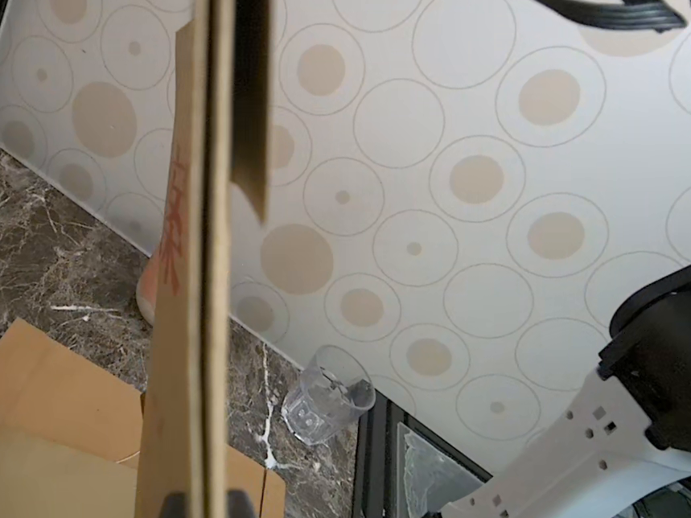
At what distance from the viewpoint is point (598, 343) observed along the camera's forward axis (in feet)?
2.593

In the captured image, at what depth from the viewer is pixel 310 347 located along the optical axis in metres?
0.840

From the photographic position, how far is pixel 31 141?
28.82 inches

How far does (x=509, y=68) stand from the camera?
65.5cm

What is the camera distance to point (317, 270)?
0.784 meters

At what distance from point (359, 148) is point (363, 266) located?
15.7cm

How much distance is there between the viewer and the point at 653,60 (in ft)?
2.115

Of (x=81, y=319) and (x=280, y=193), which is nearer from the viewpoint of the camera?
(x=81, y=319)

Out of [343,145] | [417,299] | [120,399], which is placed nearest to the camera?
[120,399]

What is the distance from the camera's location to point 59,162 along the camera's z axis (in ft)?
2.442

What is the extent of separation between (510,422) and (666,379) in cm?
49.3

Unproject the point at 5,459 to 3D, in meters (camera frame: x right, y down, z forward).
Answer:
(-0.283, 0.159, 0.410)

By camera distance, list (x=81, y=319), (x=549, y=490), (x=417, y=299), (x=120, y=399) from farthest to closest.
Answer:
(x=417, y=299) → (x=81, y=319) → (x=120, y=399) → (x=549, y=490)

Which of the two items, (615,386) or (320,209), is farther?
(320,209)

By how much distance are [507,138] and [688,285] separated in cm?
32.1

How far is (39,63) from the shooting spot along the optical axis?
68.1 cm

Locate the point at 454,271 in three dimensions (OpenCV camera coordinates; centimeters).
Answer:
(12.9, 1.2, 76.6)

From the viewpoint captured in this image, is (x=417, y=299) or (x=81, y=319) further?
(x=417, y=299)

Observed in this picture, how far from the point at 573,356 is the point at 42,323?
661mm

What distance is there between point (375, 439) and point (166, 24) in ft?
1.910

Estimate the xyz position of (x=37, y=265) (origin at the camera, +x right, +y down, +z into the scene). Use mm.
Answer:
(-362, 9, 576)

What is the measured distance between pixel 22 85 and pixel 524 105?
2.199 ft

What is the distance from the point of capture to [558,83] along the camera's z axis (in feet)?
2.159
